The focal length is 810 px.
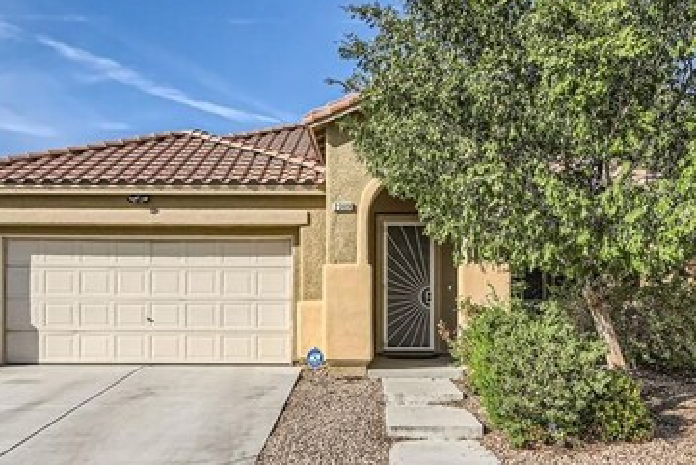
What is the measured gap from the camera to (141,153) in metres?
15.3

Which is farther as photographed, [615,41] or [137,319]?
[137,319]

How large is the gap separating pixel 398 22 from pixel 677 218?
3731 mm

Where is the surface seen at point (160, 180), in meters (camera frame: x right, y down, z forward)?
(-3.08, -0.85, 13.46)

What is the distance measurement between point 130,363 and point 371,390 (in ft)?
15.2

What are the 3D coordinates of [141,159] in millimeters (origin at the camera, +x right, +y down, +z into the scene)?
(-3738, -1313, 14832)

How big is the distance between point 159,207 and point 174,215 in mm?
286

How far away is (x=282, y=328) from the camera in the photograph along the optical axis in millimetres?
13792

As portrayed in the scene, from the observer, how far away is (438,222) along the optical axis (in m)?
9.50

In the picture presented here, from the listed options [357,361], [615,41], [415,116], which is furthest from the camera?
[357,361]

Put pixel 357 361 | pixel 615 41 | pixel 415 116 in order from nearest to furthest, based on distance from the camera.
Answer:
1. pixel 615 41
2. pixel 415 116
3. pixel 357 361

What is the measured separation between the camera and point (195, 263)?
13960 millimetres

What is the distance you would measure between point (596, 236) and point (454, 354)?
452 cm

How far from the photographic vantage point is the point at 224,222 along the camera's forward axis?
13570mm

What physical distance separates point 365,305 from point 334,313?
0.51 meters

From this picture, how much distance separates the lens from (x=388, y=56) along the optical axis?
911 centimetres

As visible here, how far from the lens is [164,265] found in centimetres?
1396

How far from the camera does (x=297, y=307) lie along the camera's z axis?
44.3ft

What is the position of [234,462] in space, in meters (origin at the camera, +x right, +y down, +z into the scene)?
(-1.14, 2.30, 7.94)

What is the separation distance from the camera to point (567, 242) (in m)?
7.98

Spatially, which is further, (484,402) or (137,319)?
(137,319)

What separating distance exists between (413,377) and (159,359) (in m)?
4.54

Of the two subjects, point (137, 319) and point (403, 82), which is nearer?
point (403, 82)
